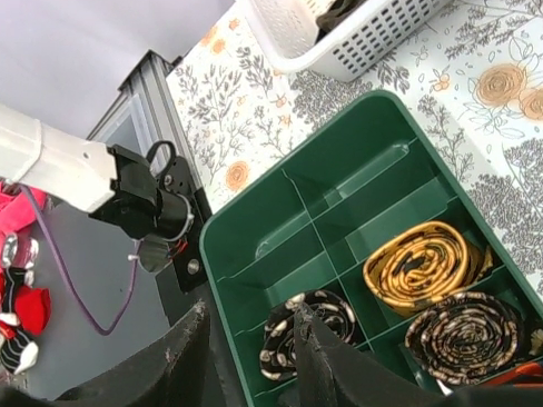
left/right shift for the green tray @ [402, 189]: Right by 13 cm.
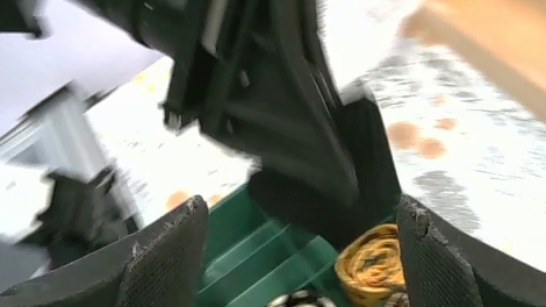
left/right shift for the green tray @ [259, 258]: Left by 5 cm.
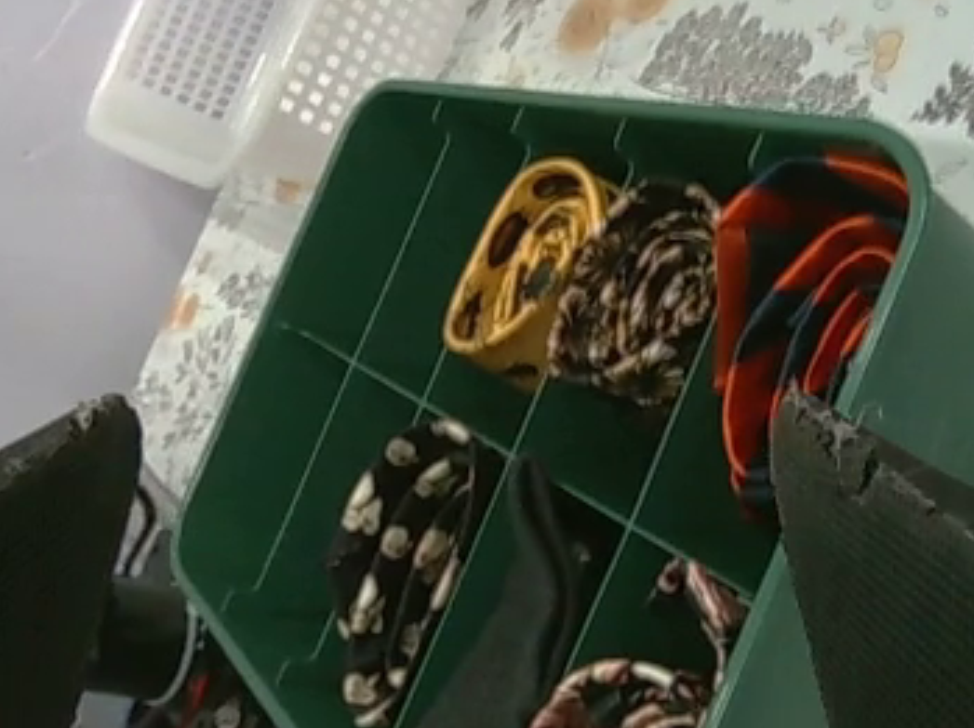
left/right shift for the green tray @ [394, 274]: Left by 3 cm.
